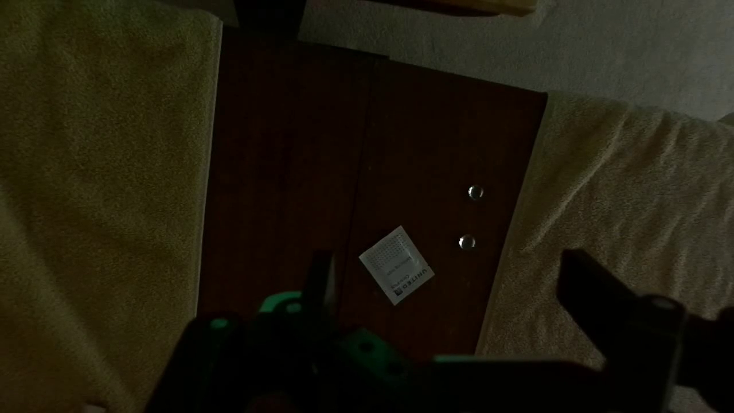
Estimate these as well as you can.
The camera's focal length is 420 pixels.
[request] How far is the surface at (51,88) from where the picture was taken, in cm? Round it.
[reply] approximately 40 cm
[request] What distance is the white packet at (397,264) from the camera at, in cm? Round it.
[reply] approximately 51 cm
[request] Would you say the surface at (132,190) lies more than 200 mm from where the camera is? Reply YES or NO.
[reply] YES
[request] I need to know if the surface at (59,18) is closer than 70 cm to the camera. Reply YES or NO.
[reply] YES
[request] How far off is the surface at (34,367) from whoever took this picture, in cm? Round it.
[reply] approximately 43 cm
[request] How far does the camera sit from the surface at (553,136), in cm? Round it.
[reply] approximately 53 cm
